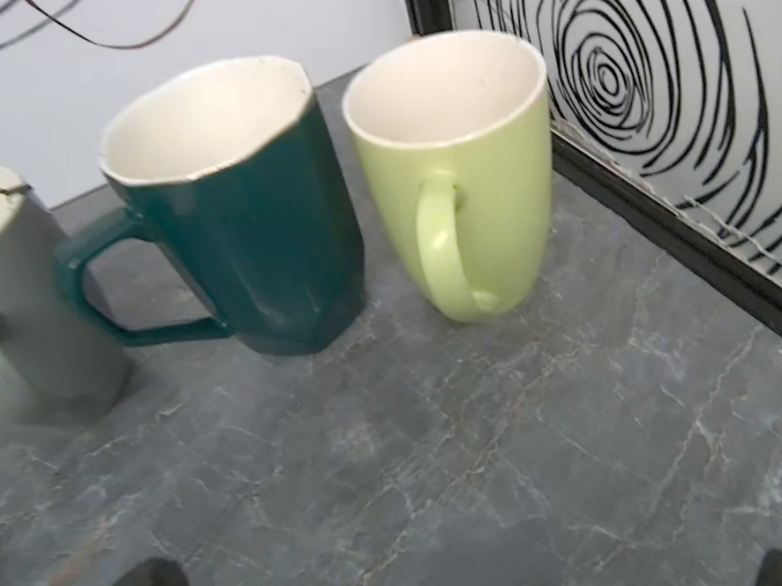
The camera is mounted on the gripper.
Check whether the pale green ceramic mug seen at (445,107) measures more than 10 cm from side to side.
No.
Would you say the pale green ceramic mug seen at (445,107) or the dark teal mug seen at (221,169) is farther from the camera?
Given the pale green ceramic mug seen at (445,107) and the dark teal mug seen at (221,169), the farther one from the lens is the pale green ceramic mug.
